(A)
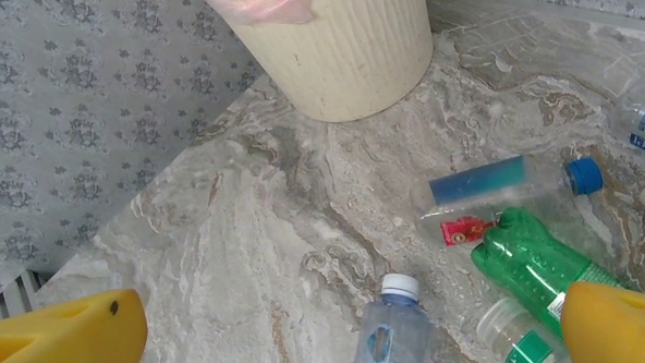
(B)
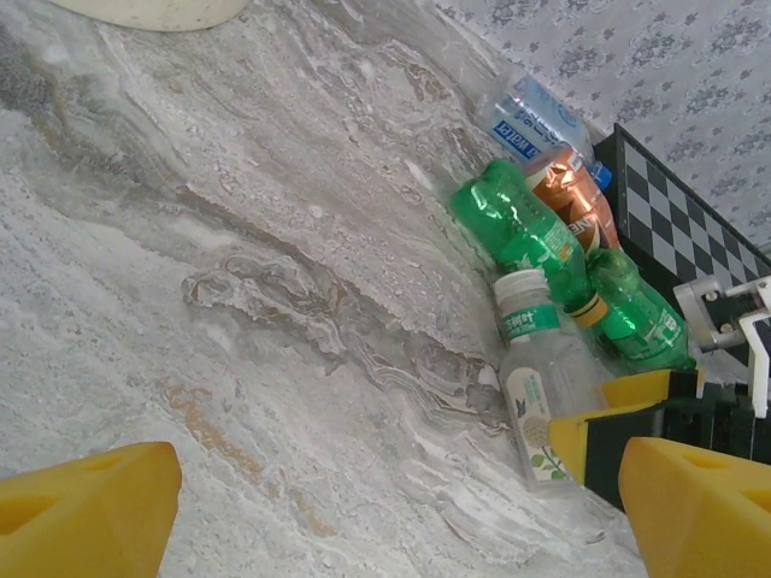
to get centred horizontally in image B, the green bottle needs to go left.
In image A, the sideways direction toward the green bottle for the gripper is right.
